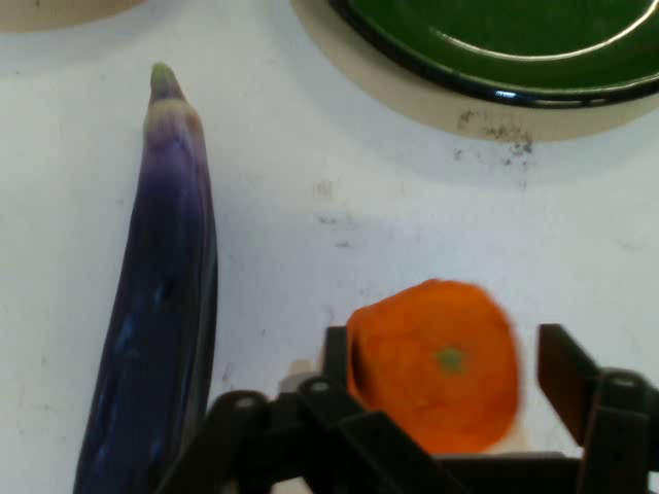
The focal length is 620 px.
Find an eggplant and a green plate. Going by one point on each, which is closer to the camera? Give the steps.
Eggplant: at (149, 401), depth ≈ 22.1 cm
Green plate: at (554, 54), depth ≈ 28.4 cm
Depths: 22.1 < 28.4
Closer to the camera: eggplant
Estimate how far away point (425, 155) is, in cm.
27.8
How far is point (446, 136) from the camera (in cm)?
28.0
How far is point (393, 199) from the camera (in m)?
0.27
